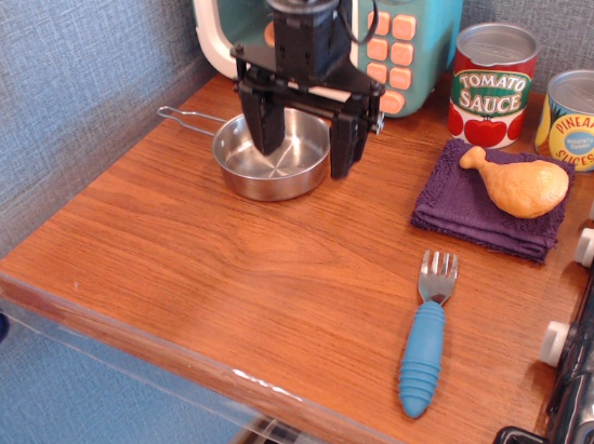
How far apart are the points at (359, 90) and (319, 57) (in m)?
0.029
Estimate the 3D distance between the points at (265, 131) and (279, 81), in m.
0.034
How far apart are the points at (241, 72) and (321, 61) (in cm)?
6.4
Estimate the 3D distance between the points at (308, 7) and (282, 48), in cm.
3.7
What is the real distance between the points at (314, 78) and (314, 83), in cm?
0.3
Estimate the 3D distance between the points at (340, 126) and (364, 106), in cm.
1.9
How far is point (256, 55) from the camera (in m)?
0.402
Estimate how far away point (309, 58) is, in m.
0.374
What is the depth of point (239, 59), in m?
0.411
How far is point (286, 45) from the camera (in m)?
0.376
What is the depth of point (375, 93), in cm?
37.5
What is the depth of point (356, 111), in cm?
38.5
